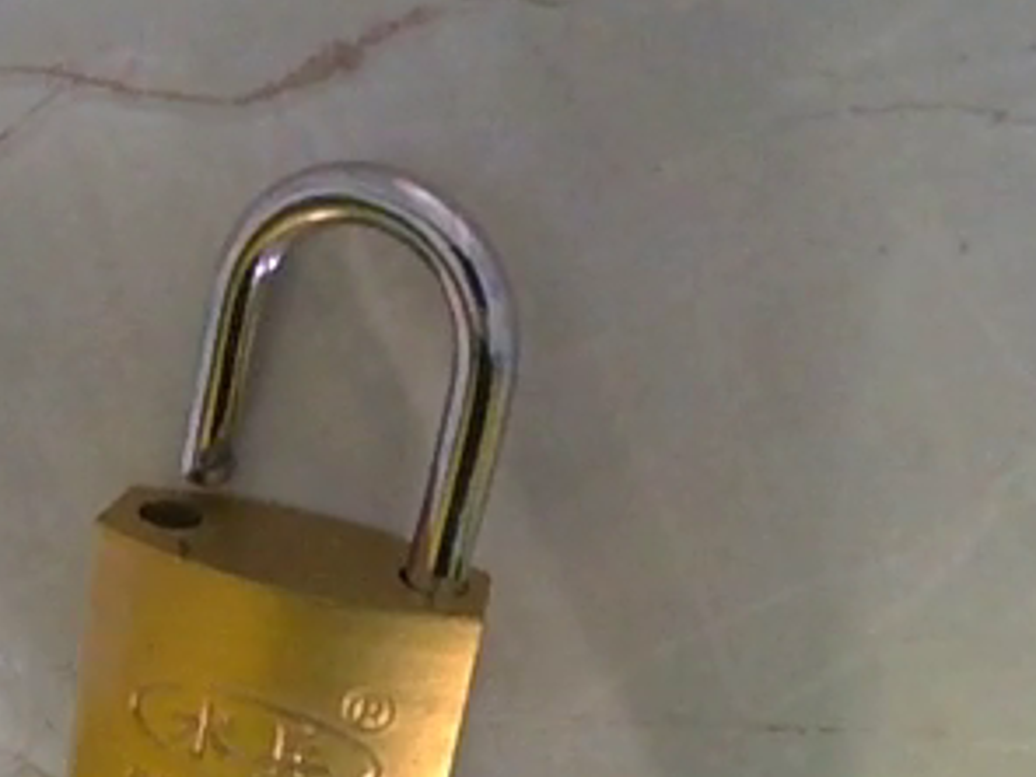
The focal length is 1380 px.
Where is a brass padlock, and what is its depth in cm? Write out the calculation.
Position in the image: (274, 687)
Endpoints: (99, 518), (468, 563)
Span in pixels = √((468 − 99)² + (563 − 518)²) = 372 px
Physical span ≈ 2.4 cm
Depth = focal length × physical span ÷ span in pixels = 1380 × 2.4 ÷ 372 = 8.9 cm
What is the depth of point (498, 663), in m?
0.091
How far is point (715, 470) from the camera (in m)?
0.084
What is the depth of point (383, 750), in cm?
8.4
